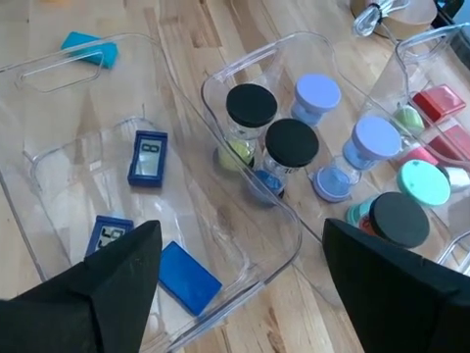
- the teal cap located at (422,180) measured width: 4 centimetres.
